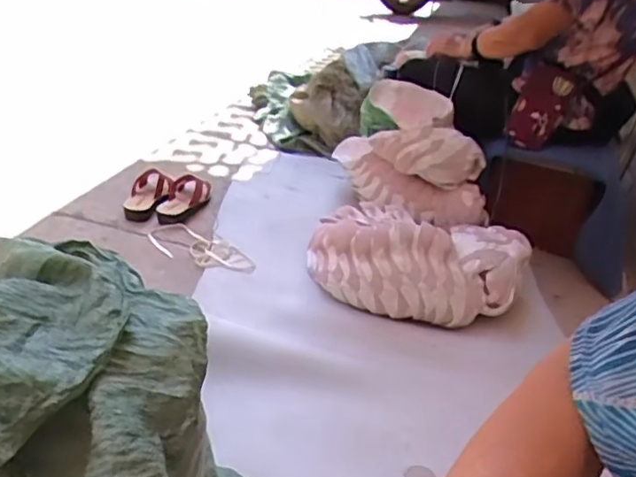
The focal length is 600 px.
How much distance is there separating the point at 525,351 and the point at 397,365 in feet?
0.964

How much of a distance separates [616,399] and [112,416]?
0.414 meters

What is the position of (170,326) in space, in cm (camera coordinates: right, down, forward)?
(-15.4, 9.1, 62.3)

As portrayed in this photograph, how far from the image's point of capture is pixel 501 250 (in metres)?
1.316

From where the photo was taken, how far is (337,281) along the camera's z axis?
1282mm

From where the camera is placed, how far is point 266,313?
1.259 metres

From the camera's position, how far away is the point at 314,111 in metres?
2.185

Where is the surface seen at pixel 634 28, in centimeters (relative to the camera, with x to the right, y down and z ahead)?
(75.4, -50.0, 142.1)

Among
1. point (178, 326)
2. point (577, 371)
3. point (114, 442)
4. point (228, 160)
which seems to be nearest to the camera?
point (577, 371)

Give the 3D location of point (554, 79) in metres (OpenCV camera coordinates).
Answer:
(0.616, -0.415, 1.552)

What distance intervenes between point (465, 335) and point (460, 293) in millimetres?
94

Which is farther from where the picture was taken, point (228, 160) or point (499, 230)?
point (228, 160)

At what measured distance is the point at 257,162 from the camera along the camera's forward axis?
2048 millimetres

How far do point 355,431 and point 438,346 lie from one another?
0.307 metres

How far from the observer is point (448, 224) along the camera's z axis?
1.638m

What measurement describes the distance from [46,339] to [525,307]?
3.457 ft

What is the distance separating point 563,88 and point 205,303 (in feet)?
3.512

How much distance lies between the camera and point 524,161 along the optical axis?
61.25 inches

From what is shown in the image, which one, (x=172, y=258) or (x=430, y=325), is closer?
(x=430, y=325)

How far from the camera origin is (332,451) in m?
0.934

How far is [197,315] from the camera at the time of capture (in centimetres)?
65.1

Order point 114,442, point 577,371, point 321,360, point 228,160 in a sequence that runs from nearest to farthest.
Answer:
point 577,371
point 114,442
point 321,360
point 228,160
